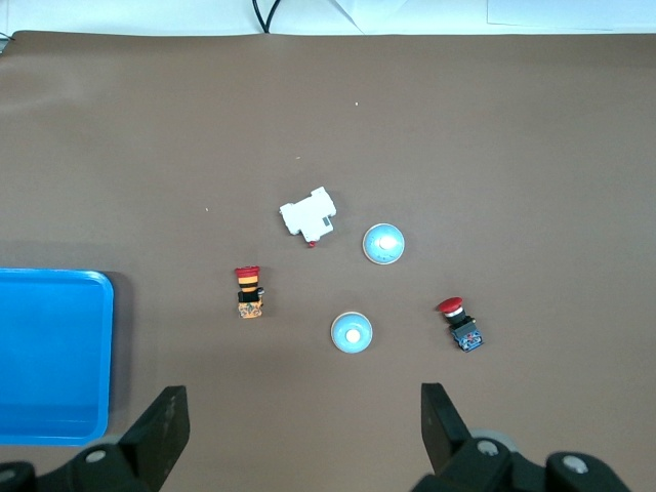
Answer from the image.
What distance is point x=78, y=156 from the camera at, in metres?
Around 0.632 metres.
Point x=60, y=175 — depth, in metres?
It's roughly 0.631 metres from the lens.
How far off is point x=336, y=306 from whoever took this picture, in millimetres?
The camera is 623 millimetres from point x=336, y=306.
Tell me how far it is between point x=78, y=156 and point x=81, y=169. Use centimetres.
Close to 2.2 centimetres.
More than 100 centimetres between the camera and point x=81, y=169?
No
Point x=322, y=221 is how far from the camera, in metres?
Depth: 0.595 metres.
